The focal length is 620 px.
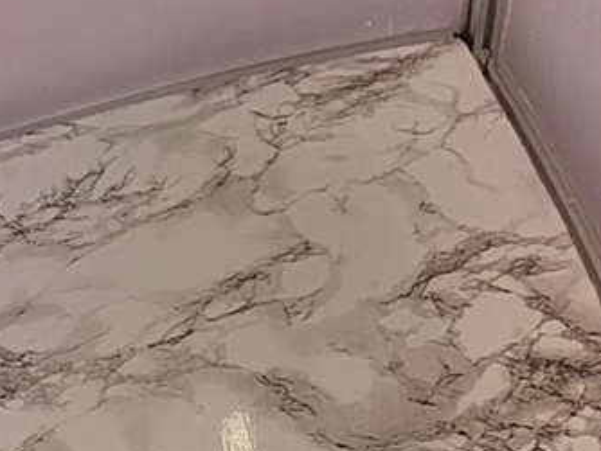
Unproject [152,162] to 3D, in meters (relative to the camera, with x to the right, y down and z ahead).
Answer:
(-0.114, -0.049, 0.470)

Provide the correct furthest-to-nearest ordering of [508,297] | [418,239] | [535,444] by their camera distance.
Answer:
[418,239]
[508,297]
[535,444]

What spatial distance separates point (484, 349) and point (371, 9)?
0.305m

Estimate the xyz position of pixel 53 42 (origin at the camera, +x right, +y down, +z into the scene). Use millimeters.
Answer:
(-201, -154, 470)

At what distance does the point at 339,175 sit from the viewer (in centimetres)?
44.7

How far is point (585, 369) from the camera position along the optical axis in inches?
13.79

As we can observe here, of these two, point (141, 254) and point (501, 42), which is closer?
point (141, 254)

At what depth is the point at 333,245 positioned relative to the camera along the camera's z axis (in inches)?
16.30

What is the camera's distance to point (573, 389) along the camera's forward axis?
1.130ft

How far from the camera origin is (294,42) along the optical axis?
528 mm

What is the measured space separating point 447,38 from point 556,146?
0.150 meters

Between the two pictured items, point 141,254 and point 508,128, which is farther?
point 508,128

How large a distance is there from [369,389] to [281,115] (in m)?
0.230

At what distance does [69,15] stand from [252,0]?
0.490 feet

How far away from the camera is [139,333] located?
0.387 meters

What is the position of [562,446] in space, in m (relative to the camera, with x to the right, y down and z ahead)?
(0.155, 0.126, 0.325)

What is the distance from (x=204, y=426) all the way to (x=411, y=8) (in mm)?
386

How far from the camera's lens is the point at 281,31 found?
0.516 meters

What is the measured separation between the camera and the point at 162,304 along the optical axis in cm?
39.8

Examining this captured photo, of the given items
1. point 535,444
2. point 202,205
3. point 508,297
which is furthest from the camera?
point 202,205

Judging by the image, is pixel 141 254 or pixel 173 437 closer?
pixel 173 437

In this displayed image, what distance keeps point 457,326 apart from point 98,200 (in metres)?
0.275

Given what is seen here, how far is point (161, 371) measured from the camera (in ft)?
1.220
